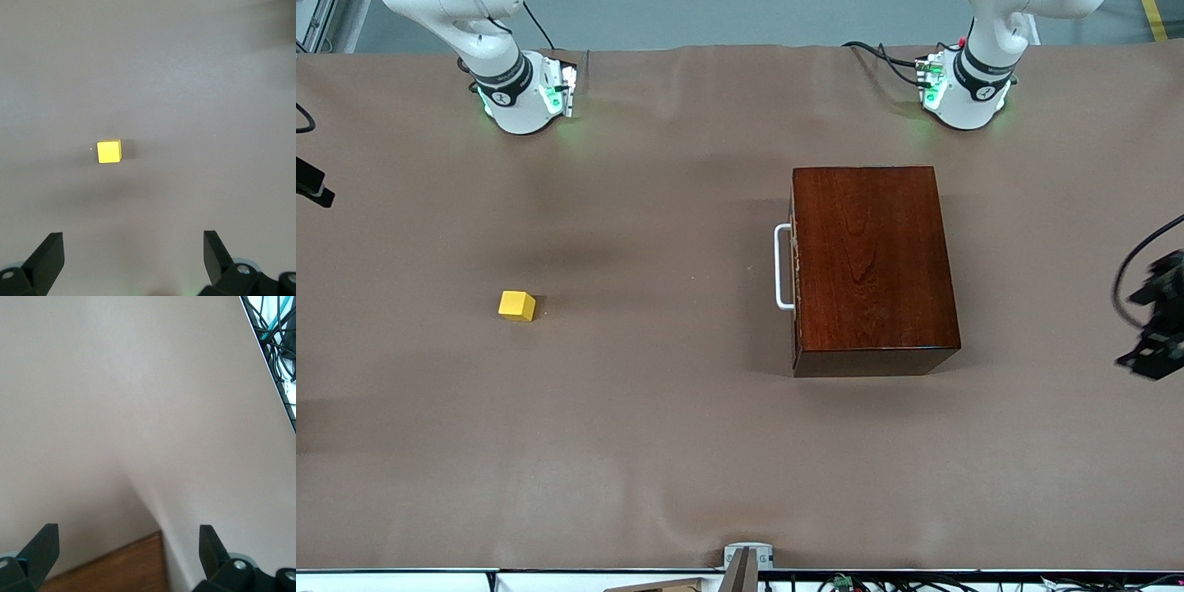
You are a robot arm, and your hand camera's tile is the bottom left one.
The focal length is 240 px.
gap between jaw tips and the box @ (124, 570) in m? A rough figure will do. 0.32 m
